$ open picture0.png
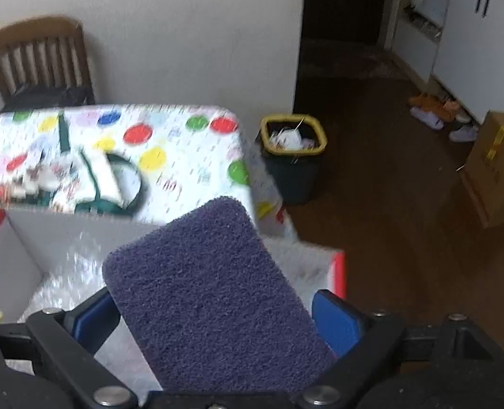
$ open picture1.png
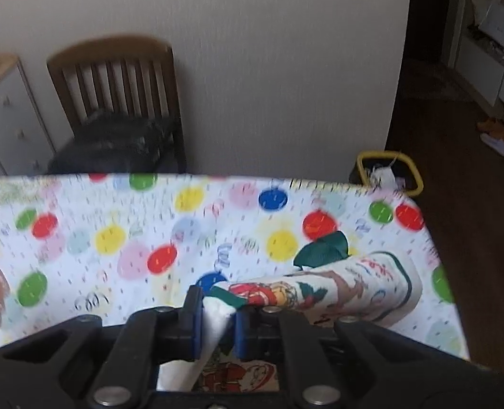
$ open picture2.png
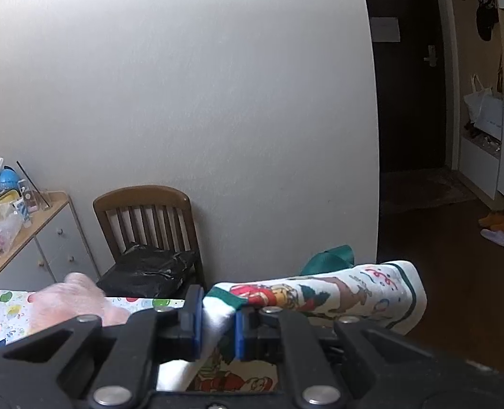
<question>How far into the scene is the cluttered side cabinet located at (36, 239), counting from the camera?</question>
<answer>Around 109 cm.</answer>
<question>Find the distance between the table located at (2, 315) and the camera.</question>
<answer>Around 71 cm.</answer>
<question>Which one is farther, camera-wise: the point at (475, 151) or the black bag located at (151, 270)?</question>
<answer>The point at (475, 151).</answer>
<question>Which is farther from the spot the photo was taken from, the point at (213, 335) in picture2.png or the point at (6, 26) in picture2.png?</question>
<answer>The point at (6, 26) in picture2.png.</answer>
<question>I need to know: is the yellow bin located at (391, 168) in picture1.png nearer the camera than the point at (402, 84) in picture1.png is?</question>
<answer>Yes.</answer>
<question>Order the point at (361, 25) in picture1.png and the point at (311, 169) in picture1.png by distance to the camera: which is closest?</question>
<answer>The point at (361, 25) in picture1.png.</answer>
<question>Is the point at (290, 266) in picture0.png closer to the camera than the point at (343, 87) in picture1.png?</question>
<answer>Yes.</answer>
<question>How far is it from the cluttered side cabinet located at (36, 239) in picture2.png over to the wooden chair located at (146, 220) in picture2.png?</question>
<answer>Around 44 cm.</answer>
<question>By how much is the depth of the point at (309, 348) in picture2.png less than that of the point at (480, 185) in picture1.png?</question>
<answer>142 cm.</answer>
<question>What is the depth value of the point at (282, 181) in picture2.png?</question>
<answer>Around 129 cm.</answer>
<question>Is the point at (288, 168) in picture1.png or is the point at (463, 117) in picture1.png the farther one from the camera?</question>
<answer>The point at (463, 117) in picture1.png.</answer>
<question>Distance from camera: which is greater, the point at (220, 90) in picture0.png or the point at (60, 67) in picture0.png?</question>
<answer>The point at (220, 90) in picture0.png.</answer>
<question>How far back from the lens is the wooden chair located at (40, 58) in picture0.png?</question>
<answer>Around 100 cm.</answer>
